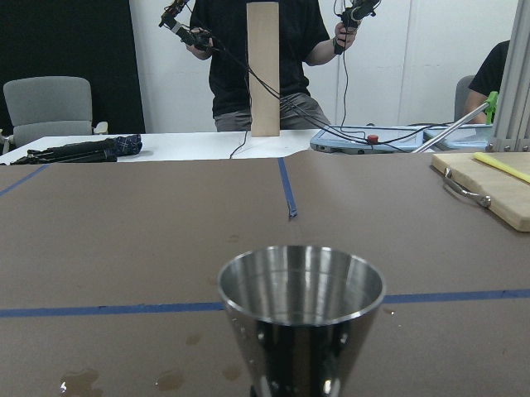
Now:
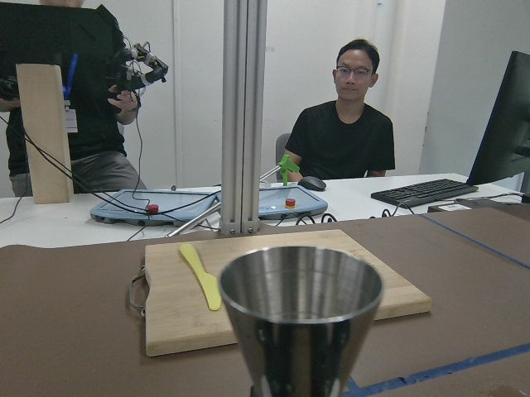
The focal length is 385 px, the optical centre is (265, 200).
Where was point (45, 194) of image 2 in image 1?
[260, 128]
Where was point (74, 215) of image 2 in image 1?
[293, 145]
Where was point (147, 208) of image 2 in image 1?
[367, 138]
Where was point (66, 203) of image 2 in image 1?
[277, 136]
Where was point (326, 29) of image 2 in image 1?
out of view
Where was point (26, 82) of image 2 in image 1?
[254, 20]
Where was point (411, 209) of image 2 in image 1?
out of view
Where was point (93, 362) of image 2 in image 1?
[467, 231]
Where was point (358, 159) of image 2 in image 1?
out of view
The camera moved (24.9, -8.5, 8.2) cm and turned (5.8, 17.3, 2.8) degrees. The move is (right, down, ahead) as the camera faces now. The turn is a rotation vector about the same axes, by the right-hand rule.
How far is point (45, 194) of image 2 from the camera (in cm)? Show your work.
Match in image 1: (260, 128)
Lens distortion: small
Corrected for the turn = (260, 128) rotated by (-5.8, -17.3, -2.8) degrees = (138, 169)
Disparity in x = 138 − 45 = 93 px
Pixels from centre = 138 − 265 = -127 px
Depth = (focal length × move right − pixels from centre × move ahead) ÷ disparity = (385 × 24.9 − (-127) × 8.2) ÷ 93 = (9586.5 − (-1041.4)) ÷ 93 = 10627.9 ÷ 93 = 114.3 cm
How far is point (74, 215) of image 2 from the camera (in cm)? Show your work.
Match in image 1: (293, 145)
Lens distortion: small
Corrected for the turn = (293, 145) rotated by (-5.8, -17.3, -2.8) degrees = (174, 185)
Disparity in x = 174 − 74 = 100 px
Pixels from centre = 174 − 265 = -91 px
Depth = (focal length × move right − pixels from centre × move ahead) ÷ disparity = (385 × 24.9 − (-91) × 8.2) ÷ 100 = (9586.5 − (-746.2)) ÷ 100 = 10332.7 ÷ 100 = 103.3 cm
